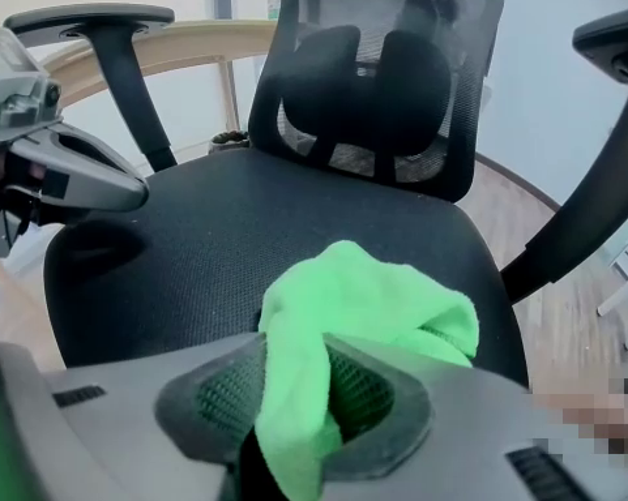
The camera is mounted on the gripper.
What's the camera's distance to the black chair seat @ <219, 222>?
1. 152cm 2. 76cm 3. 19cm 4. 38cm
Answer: 3
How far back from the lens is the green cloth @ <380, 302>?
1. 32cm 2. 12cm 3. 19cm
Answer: 2
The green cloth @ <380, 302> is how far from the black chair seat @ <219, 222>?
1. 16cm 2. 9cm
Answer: 1
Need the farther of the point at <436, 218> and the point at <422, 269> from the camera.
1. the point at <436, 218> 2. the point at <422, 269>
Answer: 1
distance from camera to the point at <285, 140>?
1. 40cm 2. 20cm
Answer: 1
